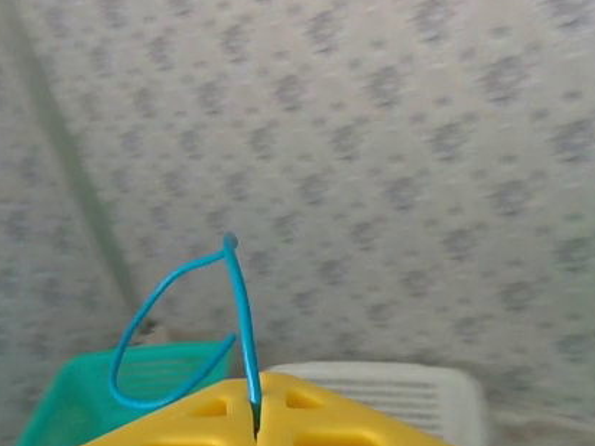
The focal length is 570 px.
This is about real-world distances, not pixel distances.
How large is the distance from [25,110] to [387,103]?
0.56 m

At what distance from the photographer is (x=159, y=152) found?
2.648ft

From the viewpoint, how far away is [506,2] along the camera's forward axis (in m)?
0.50

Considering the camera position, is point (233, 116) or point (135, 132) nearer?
point (233, 116)

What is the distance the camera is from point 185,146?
77.7 centimetres

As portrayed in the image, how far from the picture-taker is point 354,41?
583mm

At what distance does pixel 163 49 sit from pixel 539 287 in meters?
0.53

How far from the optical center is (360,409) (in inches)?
3.26

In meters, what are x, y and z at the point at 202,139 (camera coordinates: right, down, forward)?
(-0.129, -0.114, 0.755)

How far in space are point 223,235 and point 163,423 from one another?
77.5cm

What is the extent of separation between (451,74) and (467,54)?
0.03 metres

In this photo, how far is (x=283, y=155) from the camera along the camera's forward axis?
0.71 m

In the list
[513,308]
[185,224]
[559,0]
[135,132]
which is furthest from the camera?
[185,224]

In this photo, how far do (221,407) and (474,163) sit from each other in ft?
1.84

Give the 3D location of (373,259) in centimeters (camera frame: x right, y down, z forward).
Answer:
(9.5, 4.5, 73.5)

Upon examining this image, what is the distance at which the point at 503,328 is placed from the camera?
0.70 m

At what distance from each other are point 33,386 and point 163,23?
610 mm

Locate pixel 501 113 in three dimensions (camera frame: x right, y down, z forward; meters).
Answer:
(0.197, -0.107, 0.559)

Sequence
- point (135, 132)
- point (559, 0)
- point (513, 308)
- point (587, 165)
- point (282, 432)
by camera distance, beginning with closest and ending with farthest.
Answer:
point (282, 432) < point (559, 0) < point (587, 165) < point (513, 308) < point (135, 132)

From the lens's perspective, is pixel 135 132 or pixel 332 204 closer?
pixel 332 204

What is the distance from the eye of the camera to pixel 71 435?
78.4cm

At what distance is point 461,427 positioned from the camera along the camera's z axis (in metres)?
0.65

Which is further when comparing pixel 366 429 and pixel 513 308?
pixel 513 308
